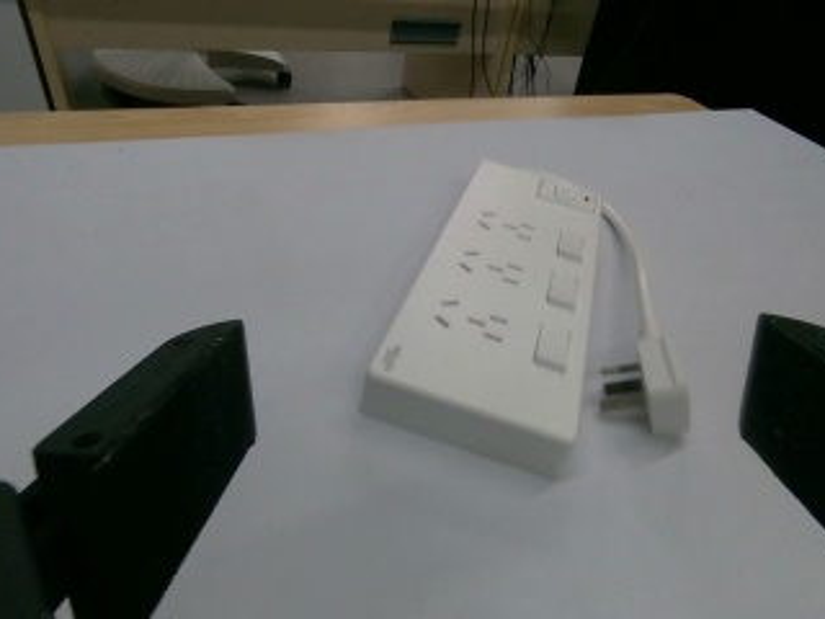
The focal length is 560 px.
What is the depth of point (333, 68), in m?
2.264
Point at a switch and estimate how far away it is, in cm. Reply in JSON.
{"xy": [553, 339], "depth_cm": 25.0}
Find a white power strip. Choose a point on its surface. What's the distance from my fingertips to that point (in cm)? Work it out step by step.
Where the fingertips would meet: at (486, 346), depth ≈ 11.4 cm
White power strip: at (478, 367), depth ≈ 23.0 cm
Forward = object depth − fingertip depth = 23.0 − 11.4 = 11.6 cm
Right of the fingertips ≈ 0.6 cm
Down from the fingertips ≈ 1.6 cm
Total distance = √(forward² + right² + down²) = √(11.6² + 0.6² + 1.6²) = 11.7 cm
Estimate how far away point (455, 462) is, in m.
0.223
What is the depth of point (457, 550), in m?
0.196
